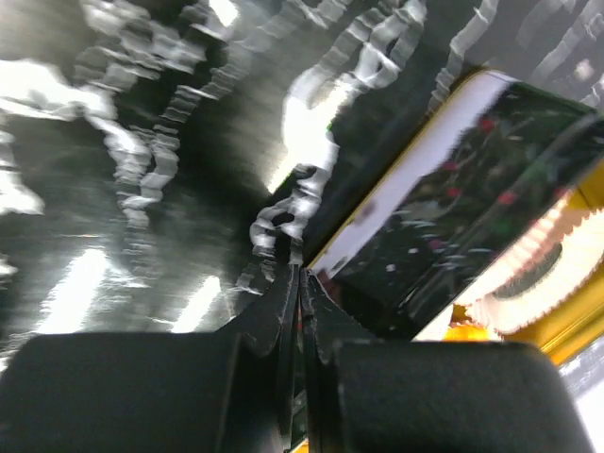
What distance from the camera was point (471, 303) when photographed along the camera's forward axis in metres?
0.19

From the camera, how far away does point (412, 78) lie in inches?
4.87

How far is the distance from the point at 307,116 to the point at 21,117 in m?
0.08

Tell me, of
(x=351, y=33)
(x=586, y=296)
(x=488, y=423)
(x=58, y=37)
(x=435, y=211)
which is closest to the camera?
(x=488, y=423)

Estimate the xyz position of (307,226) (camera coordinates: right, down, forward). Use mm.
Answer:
(2, -2, 147)

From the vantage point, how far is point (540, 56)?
0.454ft

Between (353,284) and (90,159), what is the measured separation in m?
0.10

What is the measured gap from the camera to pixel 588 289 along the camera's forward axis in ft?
0.67

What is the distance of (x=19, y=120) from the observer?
9.0 cm

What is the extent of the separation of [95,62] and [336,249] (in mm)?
102

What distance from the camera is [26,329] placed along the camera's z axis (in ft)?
0.42

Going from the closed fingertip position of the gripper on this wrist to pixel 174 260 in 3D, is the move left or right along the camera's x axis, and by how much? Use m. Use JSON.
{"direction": "left", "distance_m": 0.045}

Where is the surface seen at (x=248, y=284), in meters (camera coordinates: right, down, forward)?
(-0.023, 0.023, 0.156)

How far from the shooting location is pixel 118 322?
0.14 meters

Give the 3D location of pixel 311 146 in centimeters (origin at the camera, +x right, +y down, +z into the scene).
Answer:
(0.3, -2.8, 12.6)

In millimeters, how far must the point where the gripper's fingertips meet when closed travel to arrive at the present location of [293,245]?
13

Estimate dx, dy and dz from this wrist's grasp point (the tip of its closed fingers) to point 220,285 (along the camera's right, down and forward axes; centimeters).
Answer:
(-3.2, 0.3, 0.1)

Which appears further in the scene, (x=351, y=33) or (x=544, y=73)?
(x=544, y=73)

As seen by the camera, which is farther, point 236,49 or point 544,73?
point 544,73

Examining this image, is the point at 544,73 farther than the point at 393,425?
Yes

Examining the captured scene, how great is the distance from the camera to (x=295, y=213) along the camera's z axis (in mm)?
142

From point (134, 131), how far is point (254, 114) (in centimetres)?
3.4

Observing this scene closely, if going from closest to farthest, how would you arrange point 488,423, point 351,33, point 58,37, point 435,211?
point 488,423, point 58,37, point 351,33, point 435,211

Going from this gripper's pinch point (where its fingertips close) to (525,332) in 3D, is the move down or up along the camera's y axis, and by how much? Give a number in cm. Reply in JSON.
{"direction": "down", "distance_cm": 4.2}

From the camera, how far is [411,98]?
128 mm

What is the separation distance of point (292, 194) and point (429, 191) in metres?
0.05
